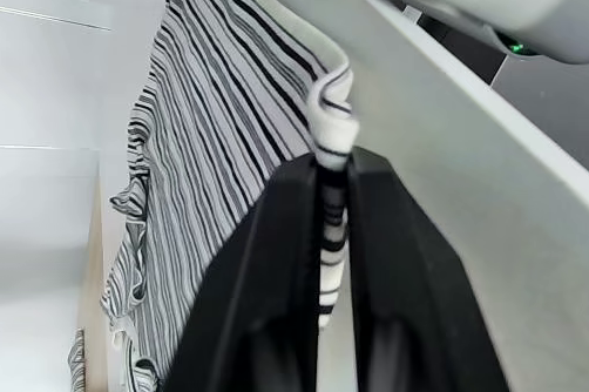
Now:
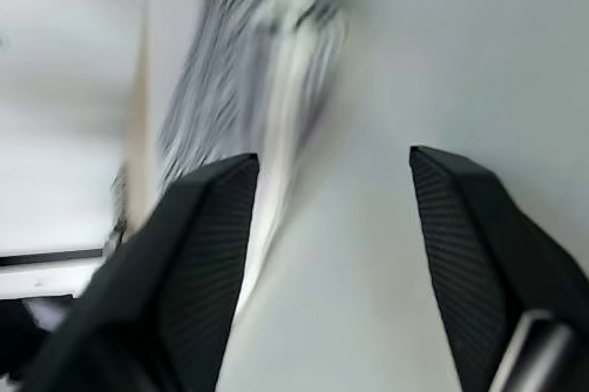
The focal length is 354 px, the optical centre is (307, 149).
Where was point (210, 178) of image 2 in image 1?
on the gripper
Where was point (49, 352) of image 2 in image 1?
on the gripper
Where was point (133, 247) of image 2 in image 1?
on the gripper
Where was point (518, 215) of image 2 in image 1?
on the gripper
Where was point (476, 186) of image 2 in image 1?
on the gripper
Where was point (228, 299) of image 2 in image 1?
on the gripper
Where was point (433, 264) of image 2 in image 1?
on the gripper
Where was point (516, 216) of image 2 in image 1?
on the gripper
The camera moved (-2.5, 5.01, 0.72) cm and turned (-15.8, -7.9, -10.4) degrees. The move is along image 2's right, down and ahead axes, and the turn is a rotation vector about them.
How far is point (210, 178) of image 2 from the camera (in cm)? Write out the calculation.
Same point in image 1: it moves with the camera, so can't triangulate
Estimated depth ≈ 7.3 cm
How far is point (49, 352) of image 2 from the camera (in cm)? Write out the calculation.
Same point in image 1: it moves with the camera, so can't triangulate
Estimated depth ≈ 4.5 cm
